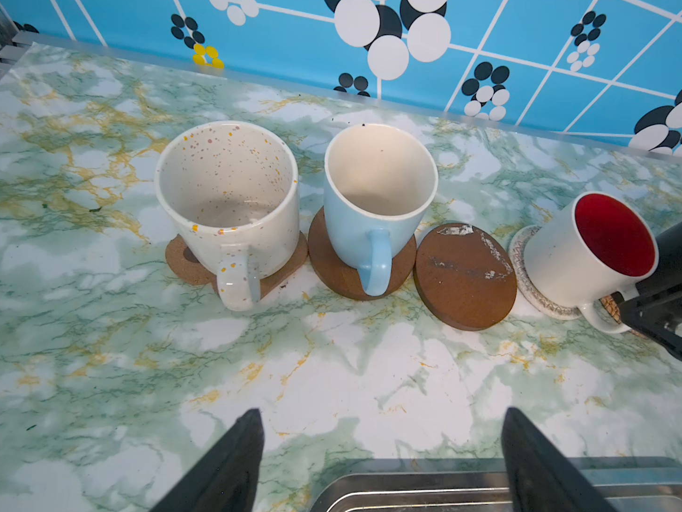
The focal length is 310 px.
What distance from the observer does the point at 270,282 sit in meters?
0.293

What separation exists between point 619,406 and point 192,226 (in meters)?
0.390

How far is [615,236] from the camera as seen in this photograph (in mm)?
279

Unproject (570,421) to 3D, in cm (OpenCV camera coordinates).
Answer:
(20.7, 14.0, 26.3)

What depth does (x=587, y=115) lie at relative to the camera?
43.8cm

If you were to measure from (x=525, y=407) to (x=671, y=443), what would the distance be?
0.476ft

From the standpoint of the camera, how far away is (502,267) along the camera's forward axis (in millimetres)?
313

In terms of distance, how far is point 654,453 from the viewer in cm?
25.5

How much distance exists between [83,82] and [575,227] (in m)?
0.529

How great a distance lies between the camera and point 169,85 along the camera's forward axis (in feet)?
1.299

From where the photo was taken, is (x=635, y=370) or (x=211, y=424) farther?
(x=635, y=370)

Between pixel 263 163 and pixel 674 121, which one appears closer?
pixel 263 163

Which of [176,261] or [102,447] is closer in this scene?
[102,447]

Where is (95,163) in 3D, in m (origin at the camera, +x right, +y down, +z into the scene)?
(-0.237, -0.085, 0.340)

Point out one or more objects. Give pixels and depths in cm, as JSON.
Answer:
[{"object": "crochet coaster", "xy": [519, 265], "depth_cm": 32.0}]

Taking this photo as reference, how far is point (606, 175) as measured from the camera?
40.5cm

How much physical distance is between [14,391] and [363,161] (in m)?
0.291

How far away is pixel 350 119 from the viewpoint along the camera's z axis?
0.402 m
